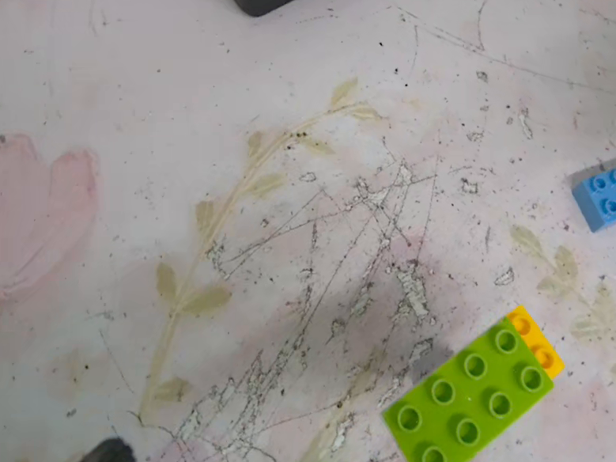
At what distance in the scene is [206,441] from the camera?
0.32m

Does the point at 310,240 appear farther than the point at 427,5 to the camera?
No

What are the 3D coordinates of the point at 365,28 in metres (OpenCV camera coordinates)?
(0.046, -0.149, 0.403)

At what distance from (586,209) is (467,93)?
116mm

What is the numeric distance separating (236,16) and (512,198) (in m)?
0.25

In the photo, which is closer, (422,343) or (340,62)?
(422,343)

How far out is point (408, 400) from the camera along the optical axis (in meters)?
0.21

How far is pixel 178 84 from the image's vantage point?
1.297 ft

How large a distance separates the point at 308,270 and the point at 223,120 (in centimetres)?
11.9

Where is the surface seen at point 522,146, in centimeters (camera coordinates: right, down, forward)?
(15.6, -5.7, 36.5)

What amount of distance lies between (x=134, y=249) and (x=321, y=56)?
18.1 centimetres

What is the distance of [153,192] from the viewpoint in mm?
371

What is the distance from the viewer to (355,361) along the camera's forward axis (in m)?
0.33

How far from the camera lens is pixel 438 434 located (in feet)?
0.68

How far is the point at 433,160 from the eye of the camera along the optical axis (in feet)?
1.20

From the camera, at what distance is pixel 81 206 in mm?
371

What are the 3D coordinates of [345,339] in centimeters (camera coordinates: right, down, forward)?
(2.5, 6.1, 33.4)

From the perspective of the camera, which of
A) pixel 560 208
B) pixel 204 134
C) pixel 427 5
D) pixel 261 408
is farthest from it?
pixel 427 5

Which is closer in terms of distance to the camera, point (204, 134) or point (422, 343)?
point (422, 343)

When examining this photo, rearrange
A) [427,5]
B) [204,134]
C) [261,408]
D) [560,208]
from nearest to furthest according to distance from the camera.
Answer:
[261,408] → [560,208] → [204,134] → [427,5]

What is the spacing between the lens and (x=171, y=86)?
0.40 metres

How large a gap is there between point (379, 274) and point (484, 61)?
0.18 metres
